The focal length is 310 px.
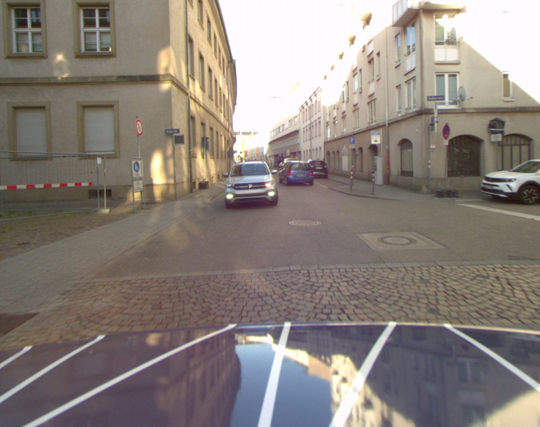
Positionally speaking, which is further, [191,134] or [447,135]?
[191,134]

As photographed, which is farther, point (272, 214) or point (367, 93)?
point (367, 93)

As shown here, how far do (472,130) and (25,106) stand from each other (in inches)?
742

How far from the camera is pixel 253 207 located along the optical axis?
448 inches

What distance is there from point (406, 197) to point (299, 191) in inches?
213

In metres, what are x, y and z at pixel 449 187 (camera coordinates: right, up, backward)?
(7.78, 1.13, -12.99)

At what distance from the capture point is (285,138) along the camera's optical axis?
61761mm

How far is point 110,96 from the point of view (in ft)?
41.6

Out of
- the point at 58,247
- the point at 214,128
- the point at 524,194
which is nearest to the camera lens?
the point at 58,247

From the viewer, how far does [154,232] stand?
26.8 feet

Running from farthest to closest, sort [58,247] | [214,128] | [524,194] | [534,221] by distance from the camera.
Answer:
[214,128] > [524,194] > [534,221] > [58,247]

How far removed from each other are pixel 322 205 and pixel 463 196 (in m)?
6.77

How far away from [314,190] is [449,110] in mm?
7642

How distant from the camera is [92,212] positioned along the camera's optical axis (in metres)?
10.8

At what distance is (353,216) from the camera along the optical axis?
895 centimetres

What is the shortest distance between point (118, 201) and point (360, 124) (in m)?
16.0

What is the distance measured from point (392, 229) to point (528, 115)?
10.9 meters

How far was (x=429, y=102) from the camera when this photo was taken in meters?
11.0

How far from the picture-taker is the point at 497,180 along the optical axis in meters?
10.6

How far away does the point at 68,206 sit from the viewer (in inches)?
526

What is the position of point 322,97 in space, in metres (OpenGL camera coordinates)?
(6.12, 13.34, -33.97)

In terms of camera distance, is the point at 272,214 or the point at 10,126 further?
the point at 10,126

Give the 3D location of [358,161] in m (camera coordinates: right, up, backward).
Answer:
(6.57, 3.87, -22.37)
